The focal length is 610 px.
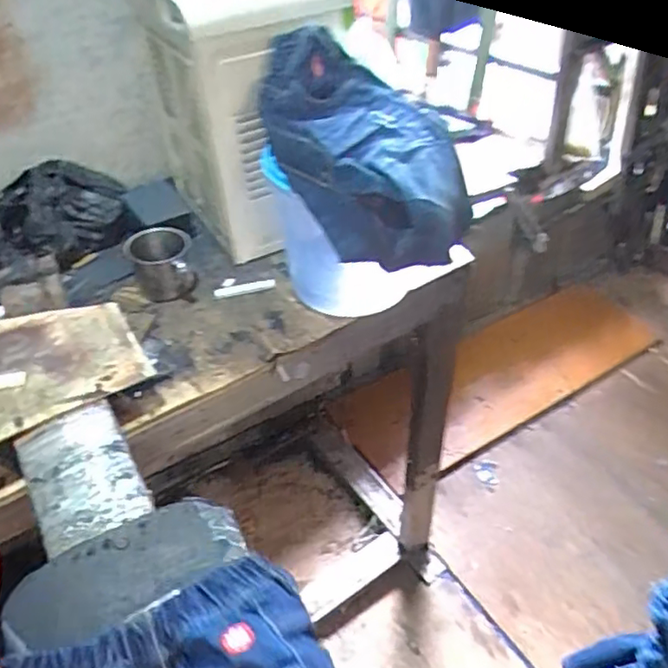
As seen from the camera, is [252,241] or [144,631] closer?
[144,631]

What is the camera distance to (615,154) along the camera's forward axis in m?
2.083

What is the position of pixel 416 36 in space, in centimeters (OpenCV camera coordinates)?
(29.5, -106.1, 218.8)

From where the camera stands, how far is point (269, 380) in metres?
0.773

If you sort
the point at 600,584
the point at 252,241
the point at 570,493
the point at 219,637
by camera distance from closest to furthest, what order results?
1. the point at 219,637
2. the point at 252,241
3. the point at 600,584
4. the point at 570,493

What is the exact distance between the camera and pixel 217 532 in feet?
1.781

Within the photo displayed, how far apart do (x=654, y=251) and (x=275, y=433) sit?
159.4cm

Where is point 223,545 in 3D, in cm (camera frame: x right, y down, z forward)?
(-9.6, 18.5, 53.6)

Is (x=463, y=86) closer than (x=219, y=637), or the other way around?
(x=219, y=637)

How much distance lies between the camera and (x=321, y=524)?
147.2 centimetres

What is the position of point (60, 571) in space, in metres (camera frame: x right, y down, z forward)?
(-0.231, 0.200, 0.516)

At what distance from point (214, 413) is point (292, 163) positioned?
315 millimetres

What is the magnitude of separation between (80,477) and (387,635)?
96.2 centimetres

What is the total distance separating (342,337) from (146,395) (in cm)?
25.4

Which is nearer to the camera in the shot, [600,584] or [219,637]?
[219,637]

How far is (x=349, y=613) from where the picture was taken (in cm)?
133.6

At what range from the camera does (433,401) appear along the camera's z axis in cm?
115.7

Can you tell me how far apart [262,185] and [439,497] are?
103.4 cm

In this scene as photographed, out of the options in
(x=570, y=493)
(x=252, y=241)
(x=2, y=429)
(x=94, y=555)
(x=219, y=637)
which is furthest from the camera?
(x=570, y=493)

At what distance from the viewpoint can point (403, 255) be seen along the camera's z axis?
66.7 centimetres

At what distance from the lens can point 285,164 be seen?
2.246ft

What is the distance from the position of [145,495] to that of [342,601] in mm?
915

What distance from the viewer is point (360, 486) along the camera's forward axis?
59.24 inches
